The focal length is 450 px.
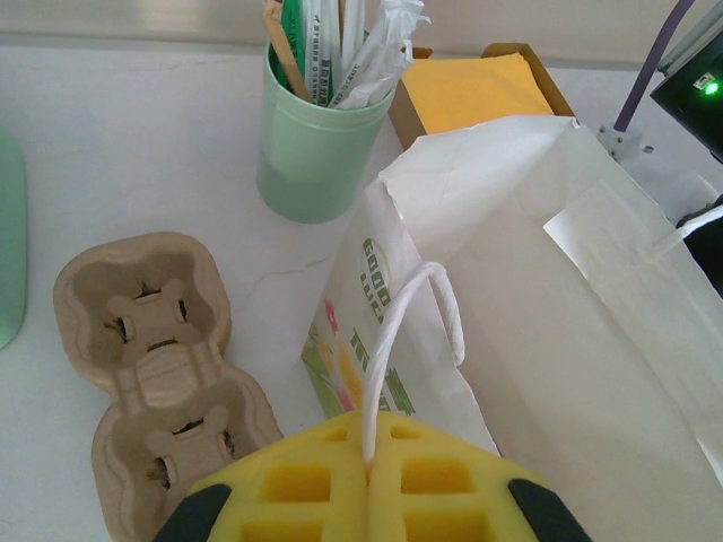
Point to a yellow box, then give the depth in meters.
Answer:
[475, 90], 0.532 meters

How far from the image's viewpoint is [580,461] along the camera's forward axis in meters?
0.259

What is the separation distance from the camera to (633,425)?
0.226m

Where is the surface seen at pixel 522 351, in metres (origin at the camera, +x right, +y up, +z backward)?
(0.103, -0.053, -0.286)

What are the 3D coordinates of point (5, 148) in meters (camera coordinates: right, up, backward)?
(-0.308, 0.105, -0.379)

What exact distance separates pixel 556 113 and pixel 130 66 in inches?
20.02

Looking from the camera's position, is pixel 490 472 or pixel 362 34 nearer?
pixel 490 472

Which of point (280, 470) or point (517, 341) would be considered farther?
point (517, 341)

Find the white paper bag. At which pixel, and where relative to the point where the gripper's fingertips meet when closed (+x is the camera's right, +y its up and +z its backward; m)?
[543, 282], offset (0.104, 0.028, -0.163)

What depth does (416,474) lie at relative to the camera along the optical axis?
0.235ft

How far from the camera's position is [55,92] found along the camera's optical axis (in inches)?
17.72

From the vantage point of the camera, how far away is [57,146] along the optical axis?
0.424 metres

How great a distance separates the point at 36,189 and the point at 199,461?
29.2cm

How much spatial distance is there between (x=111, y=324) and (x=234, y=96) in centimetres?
30.0

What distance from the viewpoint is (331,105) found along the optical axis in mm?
338

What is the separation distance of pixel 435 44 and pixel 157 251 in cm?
50.7

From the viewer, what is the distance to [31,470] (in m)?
0.312

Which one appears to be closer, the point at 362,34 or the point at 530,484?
the point at 530,484

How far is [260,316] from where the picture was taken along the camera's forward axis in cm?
39.9
